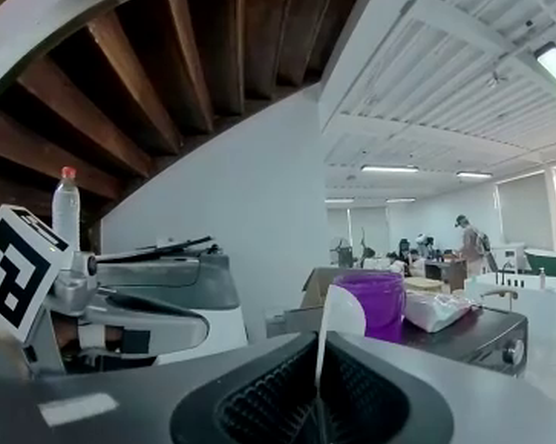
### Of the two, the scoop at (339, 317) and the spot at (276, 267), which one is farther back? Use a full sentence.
Checking the scoop at (339, 317) against the spot at (276, 267), the farther from the camera turns out to be the spot at (276, 267).

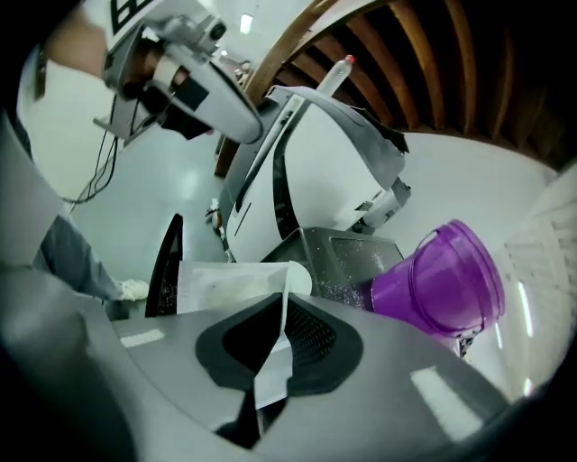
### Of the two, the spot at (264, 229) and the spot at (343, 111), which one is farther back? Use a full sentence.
Checking the spot at (264, 229) against the spot at (343, 111), the farther from the camera turns out to be the spot at (264, 229).

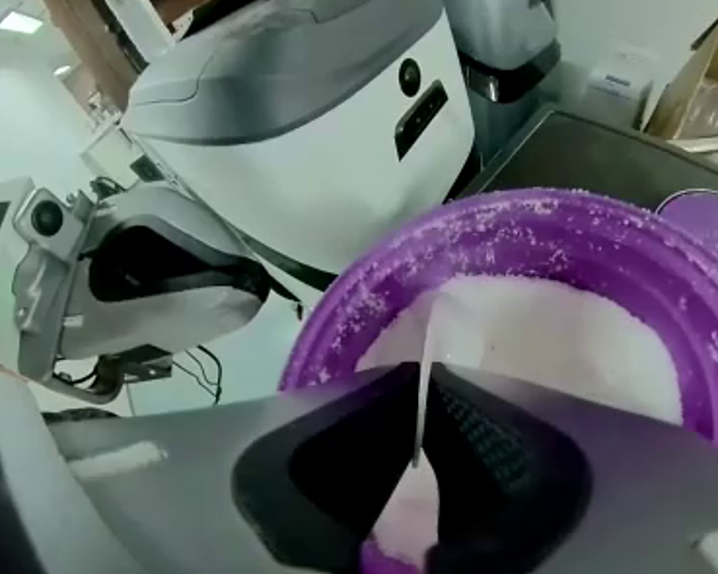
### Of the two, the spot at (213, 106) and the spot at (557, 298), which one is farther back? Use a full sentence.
Checking the spot at (213, 106) against the spot at (557, 298), the farther from the camera turns out to be the spot at (213, 106).

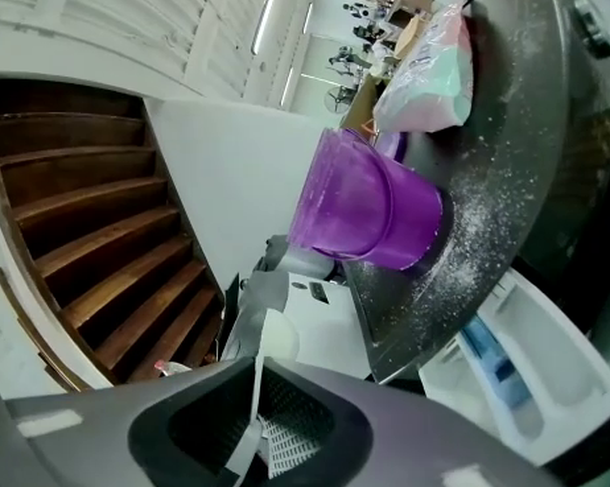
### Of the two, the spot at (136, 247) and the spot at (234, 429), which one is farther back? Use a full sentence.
Checking the spot at (136, 247) against the spot at (234, 429), the farther from the camera turns out to be the spot at (136, 247).

